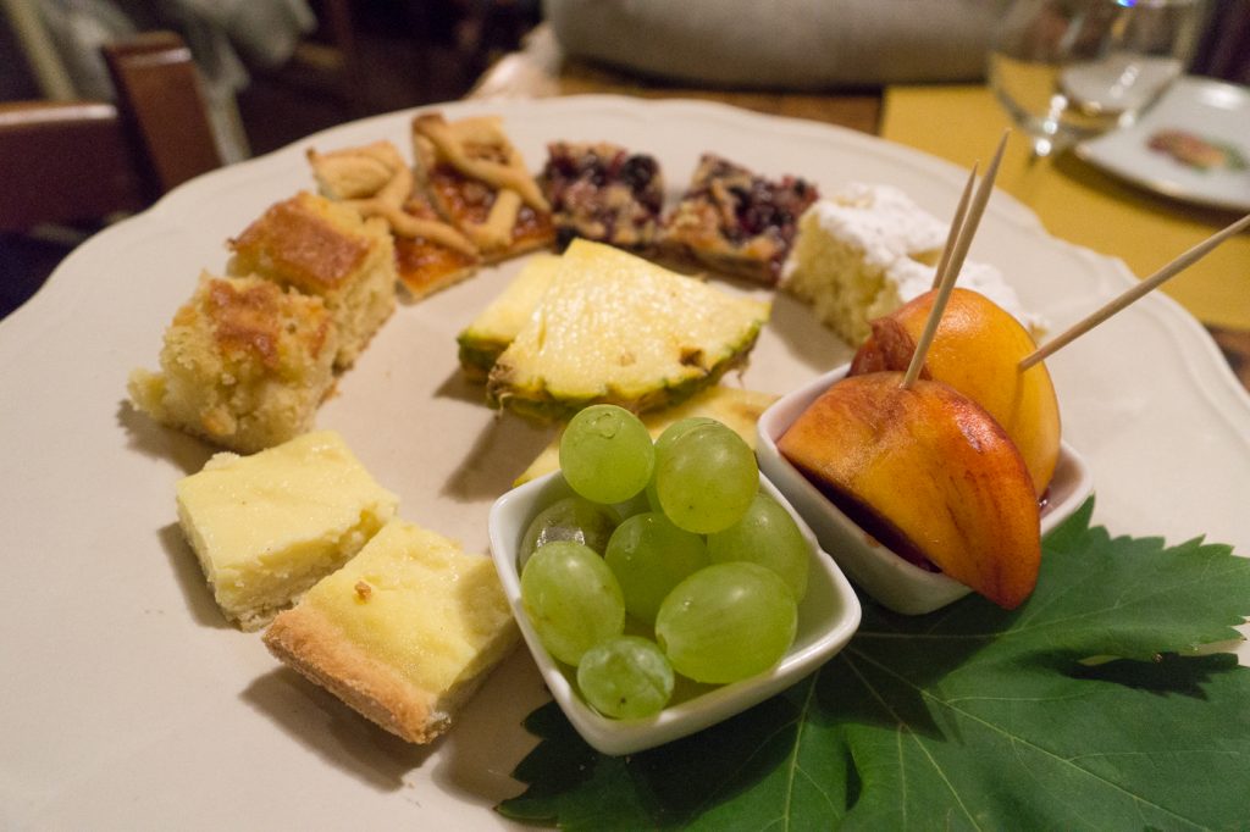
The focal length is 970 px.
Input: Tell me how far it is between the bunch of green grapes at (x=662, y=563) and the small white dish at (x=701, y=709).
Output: Looks like 3.1 cm.
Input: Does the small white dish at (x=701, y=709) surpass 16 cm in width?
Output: No.
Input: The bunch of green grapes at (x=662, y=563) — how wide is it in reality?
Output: It measures about 5.9 cm.
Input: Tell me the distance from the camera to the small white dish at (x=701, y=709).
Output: 19.1 cm from the camera.
